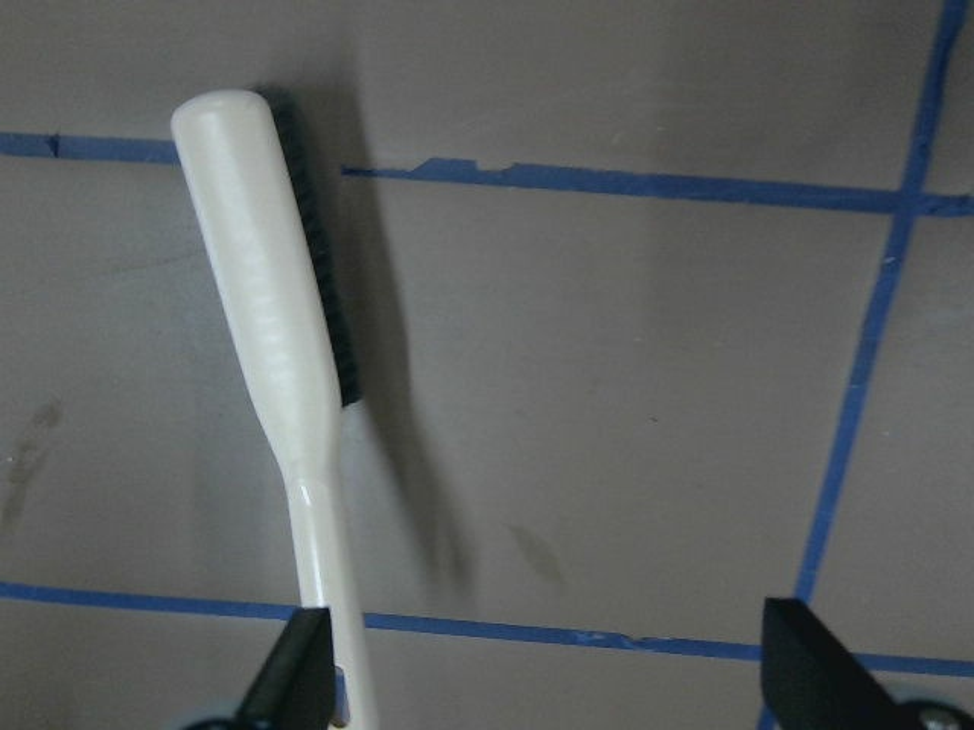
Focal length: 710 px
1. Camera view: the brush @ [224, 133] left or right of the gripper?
Left.
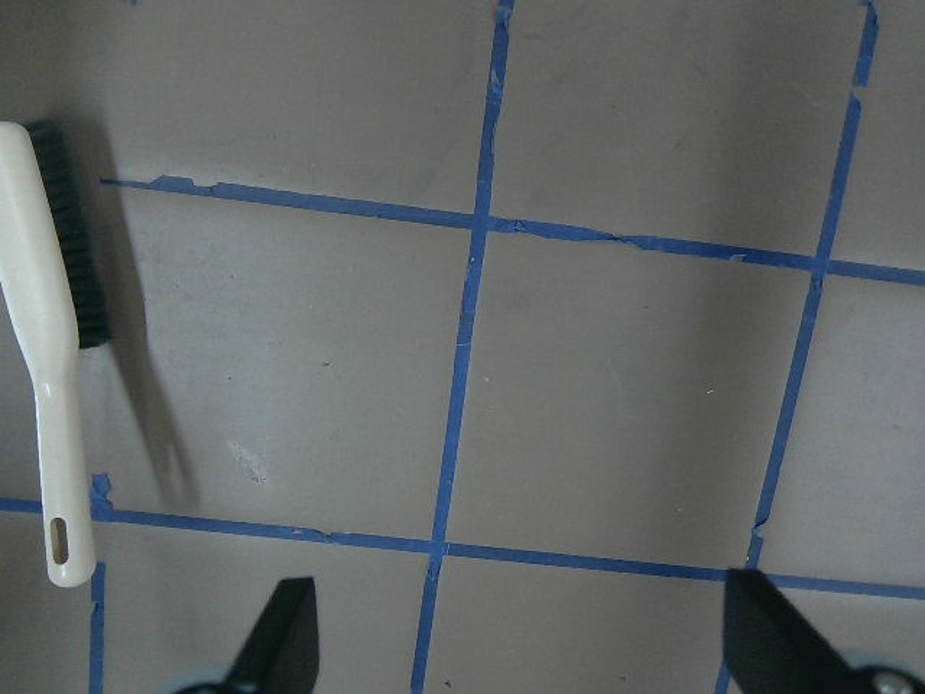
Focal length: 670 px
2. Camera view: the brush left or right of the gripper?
Left.
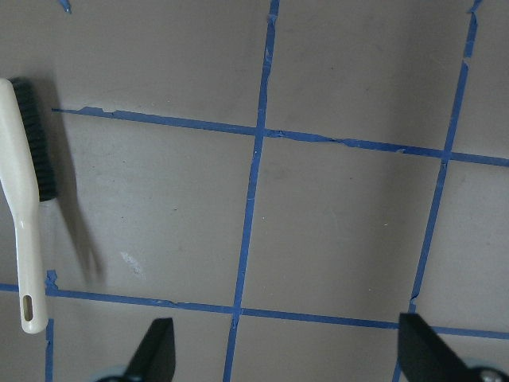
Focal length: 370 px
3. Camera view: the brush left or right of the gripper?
Left.
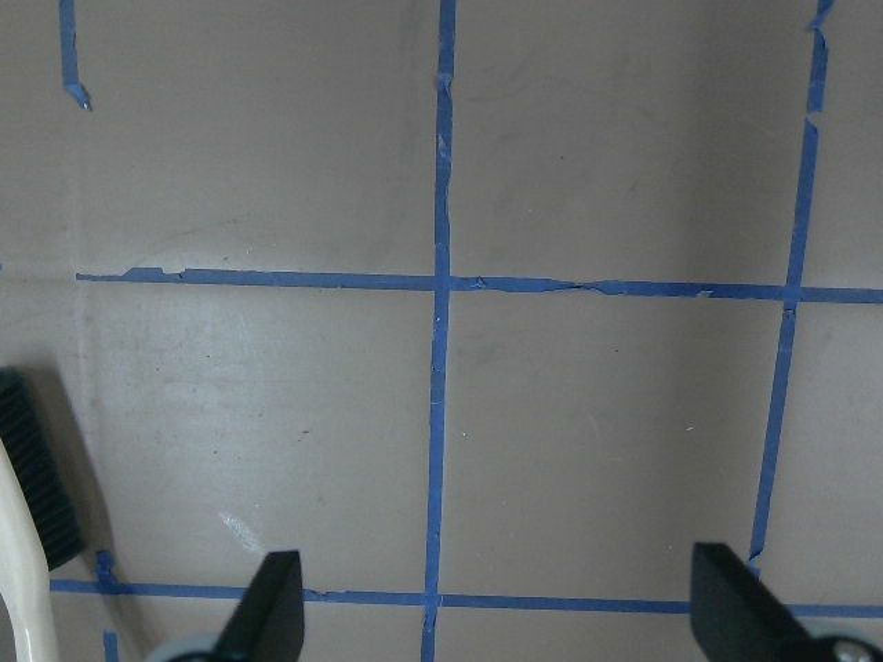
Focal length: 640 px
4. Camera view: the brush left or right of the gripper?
Left.
